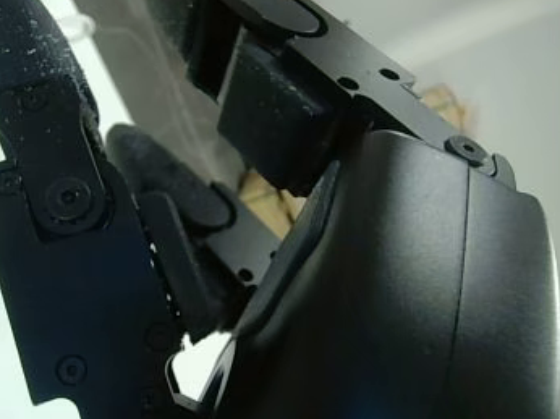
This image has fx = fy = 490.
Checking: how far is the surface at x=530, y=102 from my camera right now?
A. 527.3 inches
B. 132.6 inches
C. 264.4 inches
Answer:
B.
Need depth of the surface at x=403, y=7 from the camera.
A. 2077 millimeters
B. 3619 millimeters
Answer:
B.
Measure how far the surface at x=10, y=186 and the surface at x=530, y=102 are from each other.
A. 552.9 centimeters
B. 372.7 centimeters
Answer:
B.
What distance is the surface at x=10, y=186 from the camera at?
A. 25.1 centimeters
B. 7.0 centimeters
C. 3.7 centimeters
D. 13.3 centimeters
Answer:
B.
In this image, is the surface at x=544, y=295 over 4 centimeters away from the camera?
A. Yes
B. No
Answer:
A.
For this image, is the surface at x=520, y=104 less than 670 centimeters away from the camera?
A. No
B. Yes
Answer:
B.
